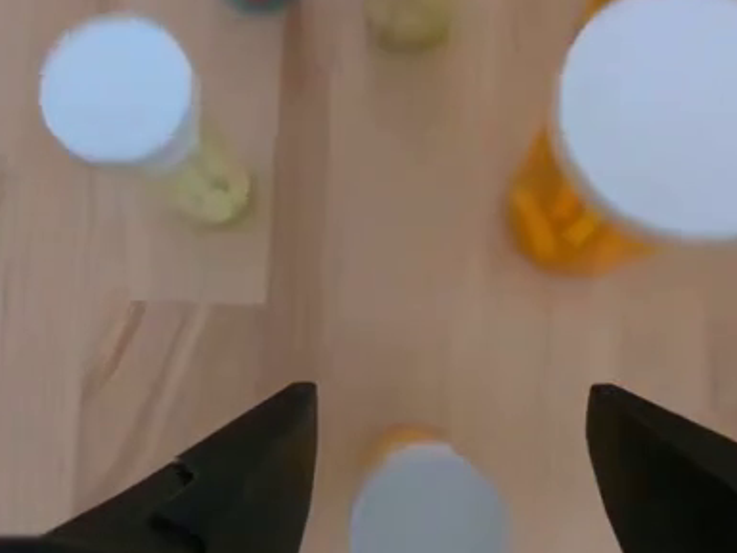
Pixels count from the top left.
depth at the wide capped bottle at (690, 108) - 103 mm
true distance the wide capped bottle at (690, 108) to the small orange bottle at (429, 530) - 83 mm
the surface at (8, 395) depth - 163 mm
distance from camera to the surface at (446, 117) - 172 mm
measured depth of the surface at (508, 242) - 167 mm
